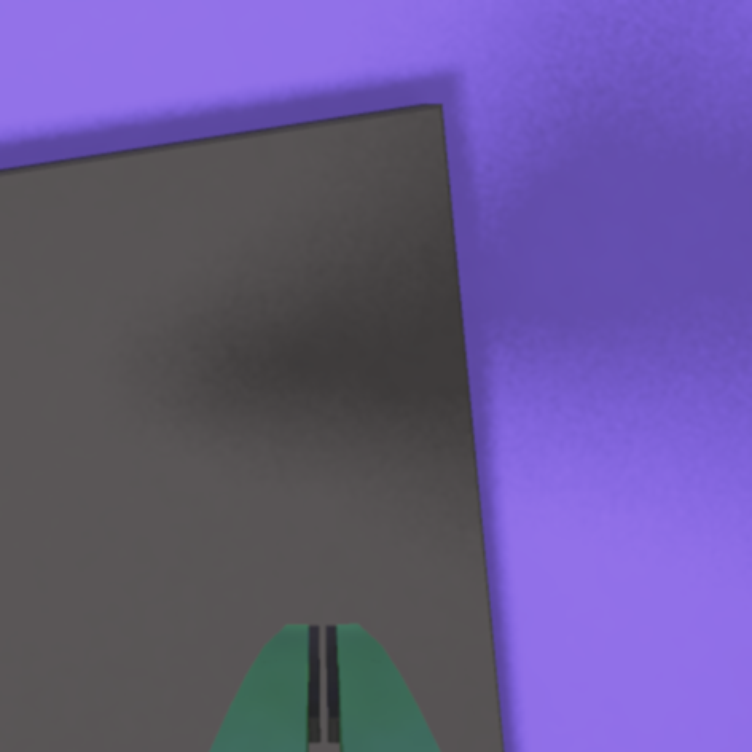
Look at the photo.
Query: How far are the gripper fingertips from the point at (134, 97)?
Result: 132 mm
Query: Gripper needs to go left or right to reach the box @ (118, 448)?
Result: left
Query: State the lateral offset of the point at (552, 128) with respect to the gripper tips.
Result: right: 52 mm
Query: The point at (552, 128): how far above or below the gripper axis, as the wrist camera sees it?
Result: up: 63 mm
